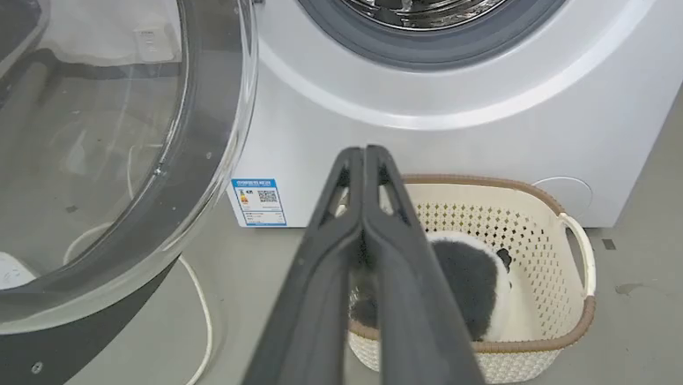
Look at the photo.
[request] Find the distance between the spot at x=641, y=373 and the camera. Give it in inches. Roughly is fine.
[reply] roughly 22 in
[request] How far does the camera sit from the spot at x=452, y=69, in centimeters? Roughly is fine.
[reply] roughly 51 cm
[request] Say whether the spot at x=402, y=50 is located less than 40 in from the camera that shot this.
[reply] yep
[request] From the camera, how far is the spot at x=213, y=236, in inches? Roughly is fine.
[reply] roughly 31 in
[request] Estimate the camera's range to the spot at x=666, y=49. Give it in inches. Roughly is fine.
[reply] roughly 17 in
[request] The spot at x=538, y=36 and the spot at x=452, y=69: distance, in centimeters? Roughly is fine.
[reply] roughly 11 cm
